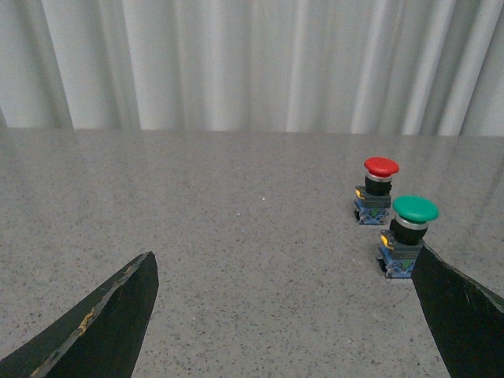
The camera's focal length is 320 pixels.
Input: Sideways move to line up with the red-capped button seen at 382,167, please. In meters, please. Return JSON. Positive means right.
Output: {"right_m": 0.137}
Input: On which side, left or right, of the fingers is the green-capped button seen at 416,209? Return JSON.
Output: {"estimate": "right"}
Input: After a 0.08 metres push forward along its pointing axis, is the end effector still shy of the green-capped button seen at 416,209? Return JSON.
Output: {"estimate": true}
